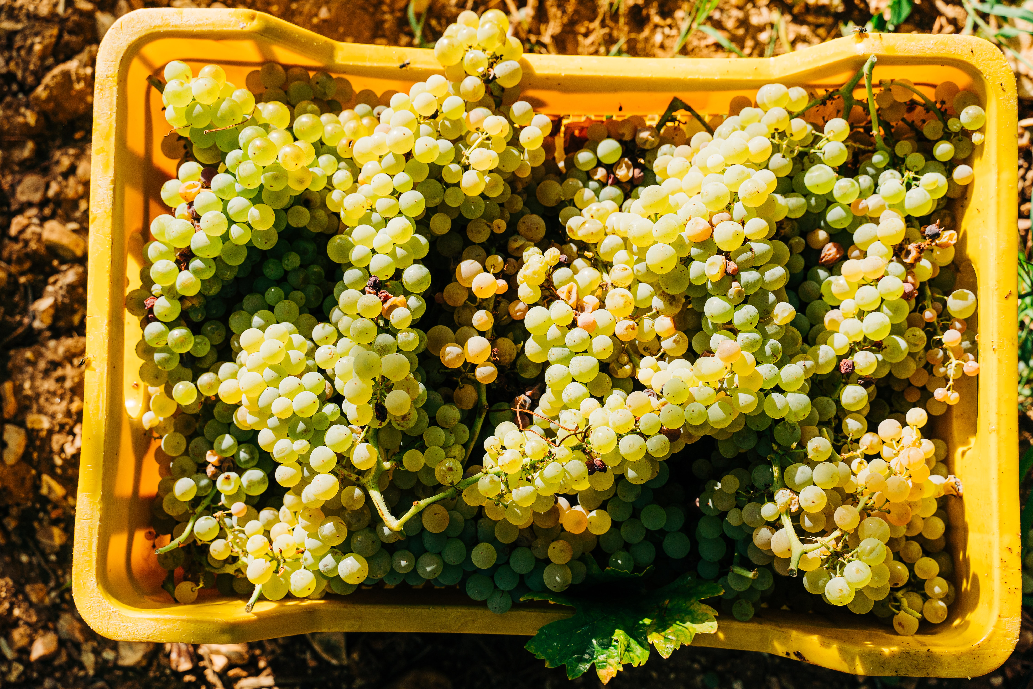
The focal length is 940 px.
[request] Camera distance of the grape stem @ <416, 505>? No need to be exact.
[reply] Approx. 0.49 metres
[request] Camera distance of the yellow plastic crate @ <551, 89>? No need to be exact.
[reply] Approx. 0.58 metres
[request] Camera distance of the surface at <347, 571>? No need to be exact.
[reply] Approx. 0.52 metres
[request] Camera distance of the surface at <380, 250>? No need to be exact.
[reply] Approx. 0.51 metres
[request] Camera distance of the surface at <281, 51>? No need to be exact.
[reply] Approx. 0.56 metres
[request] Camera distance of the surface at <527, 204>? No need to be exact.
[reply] Approx. 0.57 metres
